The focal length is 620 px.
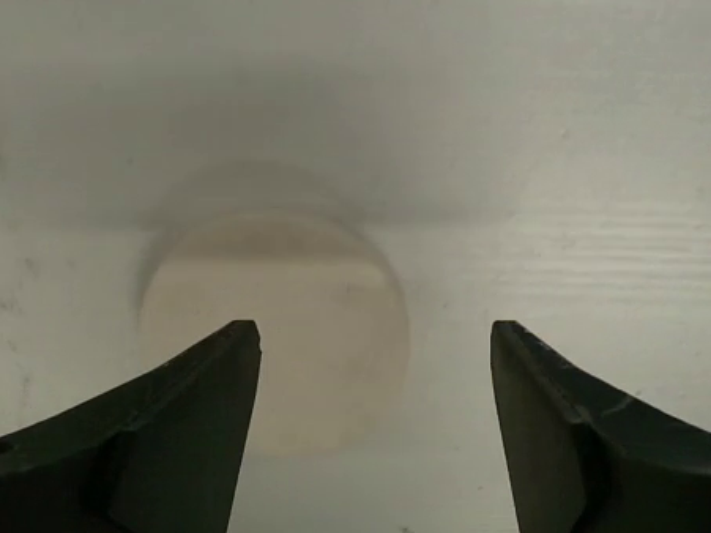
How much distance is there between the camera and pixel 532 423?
0.338 feet

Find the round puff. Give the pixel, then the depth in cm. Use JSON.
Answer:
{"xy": [275, 328], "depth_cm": 20.9}

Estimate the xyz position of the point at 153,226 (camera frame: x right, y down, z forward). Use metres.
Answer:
(-0.063, -0.013, 0.197)

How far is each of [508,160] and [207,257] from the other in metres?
0.099

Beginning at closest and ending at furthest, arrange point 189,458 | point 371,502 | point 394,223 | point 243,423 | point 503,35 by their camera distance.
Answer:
1. point 189,458
2. point 243,423
3. point 503,35
4. point 394,223
5. point 371,502

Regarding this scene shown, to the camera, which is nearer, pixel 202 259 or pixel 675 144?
pixel 675 144

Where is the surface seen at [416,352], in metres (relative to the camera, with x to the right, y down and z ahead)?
(0.021, 0.029, 0.208)

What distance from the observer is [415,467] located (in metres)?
0.227

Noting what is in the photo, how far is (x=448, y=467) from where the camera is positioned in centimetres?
22.6

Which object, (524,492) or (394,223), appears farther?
(394,223)

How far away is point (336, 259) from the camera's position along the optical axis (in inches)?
7.72

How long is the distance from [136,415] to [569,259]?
0.464ft

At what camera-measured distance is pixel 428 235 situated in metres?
0.190

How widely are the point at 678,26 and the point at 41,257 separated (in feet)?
0.667

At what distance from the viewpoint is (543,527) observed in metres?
0.097

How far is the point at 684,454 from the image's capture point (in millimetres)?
66

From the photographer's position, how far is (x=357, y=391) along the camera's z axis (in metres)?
0.216

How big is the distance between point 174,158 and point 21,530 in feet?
0.466
